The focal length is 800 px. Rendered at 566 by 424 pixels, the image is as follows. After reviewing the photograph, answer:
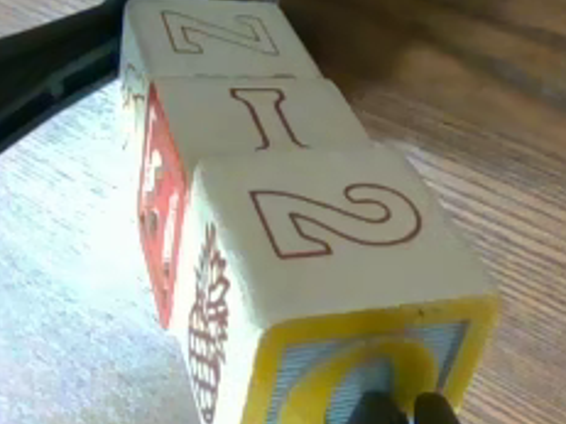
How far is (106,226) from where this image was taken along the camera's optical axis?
0.23 metres

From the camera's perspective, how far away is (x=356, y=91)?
15.6cm

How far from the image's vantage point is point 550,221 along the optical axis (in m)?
0.14

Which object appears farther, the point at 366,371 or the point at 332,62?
the point at 332,62

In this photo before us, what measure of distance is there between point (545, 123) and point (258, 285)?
0.07 meters

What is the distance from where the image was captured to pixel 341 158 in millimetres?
110

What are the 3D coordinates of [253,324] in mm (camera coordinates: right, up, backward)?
(-3, -12, -87)

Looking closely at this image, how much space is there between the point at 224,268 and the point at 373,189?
0.02 m

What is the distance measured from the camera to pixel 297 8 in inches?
6.20

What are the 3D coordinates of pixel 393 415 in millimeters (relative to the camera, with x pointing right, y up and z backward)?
(12, -22, -87)

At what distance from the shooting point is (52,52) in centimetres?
15.4

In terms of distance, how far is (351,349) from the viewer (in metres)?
0.09

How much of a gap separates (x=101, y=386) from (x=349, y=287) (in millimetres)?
193

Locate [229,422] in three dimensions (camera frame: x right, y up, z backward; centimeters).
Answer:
(-0.6, -2.5, -9.8)

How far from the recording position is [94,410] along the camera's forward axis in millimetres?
276

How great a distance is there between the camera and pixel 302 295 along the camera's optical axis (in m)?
0.09

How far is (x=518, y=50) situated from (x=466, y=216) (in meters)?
0.04

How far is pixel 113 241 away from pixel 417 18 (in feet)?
0.40

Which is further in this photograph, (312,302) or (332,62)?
(332,62)
